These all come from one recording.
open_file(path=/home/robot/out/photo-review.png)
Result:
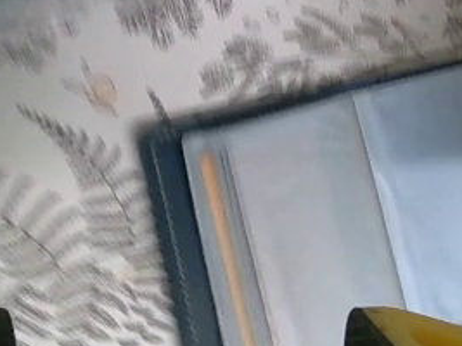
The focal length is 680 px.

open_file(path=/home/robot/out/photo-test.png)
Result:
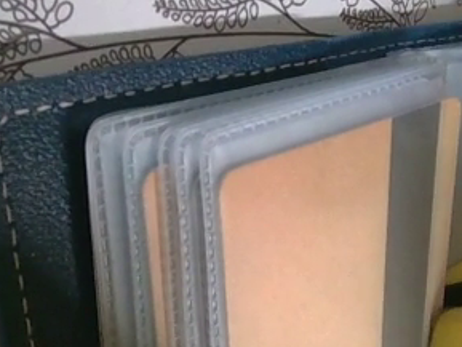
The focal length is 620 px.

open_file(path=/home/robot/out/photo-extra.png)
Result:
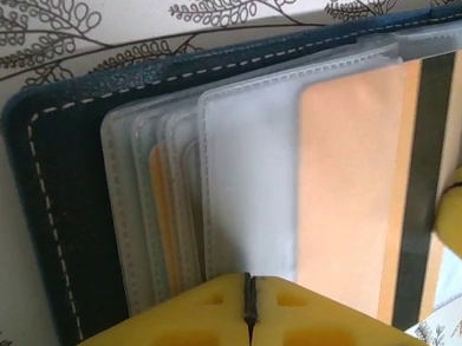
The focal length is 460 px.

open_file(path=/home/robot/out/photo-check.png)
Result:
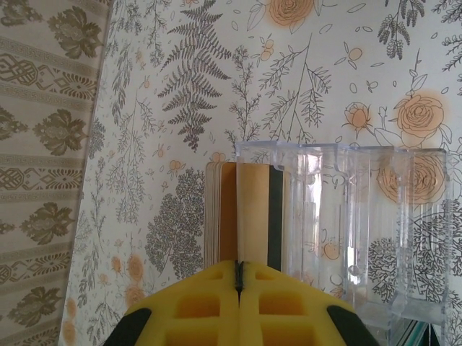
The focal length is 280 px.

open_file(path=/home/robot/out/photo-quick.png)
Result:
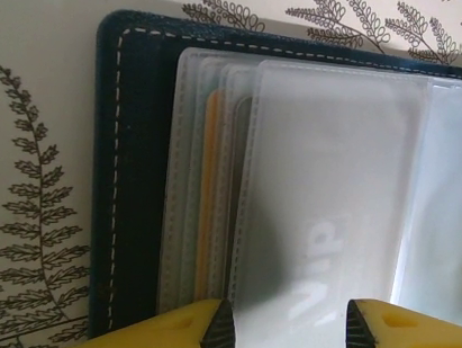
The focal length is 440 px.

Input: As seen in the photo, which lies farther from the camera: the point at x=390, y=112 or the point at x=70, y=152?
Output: The point at x=390, y=112
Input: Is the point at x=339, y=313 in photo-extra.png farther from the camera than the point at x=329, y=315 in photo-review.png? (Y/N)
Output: N
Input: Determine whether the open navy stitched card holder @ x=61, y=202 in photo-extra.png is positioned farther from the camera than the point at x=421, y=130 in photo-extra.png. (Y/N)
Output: N
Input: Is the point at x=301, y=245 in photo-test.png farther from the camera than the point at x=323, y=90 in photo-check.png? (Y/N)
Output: N
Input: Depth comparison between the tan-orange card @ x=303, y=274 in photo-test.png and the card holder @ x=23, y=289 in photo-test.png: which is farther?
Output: The tan-orange card
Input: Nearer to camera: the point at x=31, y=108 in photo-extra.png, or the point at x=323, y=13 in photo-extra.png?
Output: The point at x=31, y=108 in photo-extra.png
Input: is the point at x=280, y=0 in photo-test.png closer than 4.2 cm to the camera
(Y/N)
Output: N
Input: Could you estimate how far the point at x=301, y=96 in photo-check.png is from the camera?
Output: 23.4 cm
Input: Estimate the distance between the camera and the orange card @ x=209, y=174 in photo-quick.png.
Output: 8.7 cm
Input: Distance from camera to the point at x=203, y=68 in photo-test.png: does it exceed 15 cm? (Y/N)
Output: N
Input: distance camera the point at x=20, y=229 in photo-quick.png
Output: 8.2 cm
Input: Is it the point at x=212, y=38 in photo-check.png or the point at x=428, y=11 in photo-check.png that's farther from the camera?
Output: The point at x=212, y=38 in photo-check.png
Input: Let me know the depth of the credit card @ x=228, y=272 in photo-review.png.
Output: 22.6 cm
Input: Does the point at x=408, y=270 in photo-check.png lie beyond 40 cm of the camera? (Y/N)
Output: N
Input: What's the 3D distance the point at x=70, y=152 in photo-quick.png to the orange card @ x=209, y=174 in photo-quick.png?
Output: 2.5 cm
